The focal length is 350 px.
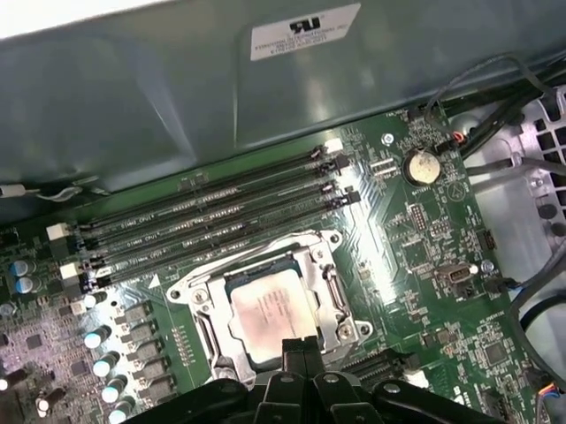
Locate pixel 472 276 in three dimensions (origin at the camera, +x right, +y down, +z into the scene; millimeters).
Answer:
(119, 37, 216)

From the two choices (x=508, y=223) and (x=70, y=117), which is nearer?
(x=70, y=117)

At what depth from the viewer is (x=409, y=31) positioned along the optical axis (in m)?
0.116

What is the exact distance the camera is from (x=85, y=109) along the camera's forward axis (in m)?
0.100

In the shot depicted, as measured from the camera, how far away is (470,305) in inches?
8.44

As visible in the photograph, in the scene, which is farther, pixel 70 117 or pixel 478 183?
pixel 478 183

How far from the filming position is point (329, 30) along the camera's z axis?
98 mm

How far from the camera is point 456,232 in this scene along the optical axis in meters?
0.217

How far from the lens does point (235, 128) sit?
16.0 cm

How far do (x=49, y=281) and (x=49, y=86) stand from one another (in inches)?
5.38

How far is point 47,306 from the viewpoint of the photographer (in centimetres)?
18.2

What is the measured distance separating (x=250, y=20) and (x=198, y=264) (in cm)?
13.9

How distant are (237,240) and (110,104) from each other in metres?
0.107

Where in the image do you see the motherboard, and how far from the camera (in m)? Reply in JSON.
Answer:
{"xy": [416, 247], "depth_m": 0.212}

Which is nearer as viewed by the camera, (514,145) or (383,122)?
(383,122)

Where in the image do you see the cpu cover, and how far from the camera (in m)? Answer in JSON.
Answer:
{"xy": [329, 291], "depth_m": 0.196}

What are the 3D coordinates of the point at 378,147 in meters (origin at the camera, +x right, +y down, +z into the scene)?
(0.059, -0.042, 0.213)

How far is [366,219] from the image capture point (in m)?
0.209

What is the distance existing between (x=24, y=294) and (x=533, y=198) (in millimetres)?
319
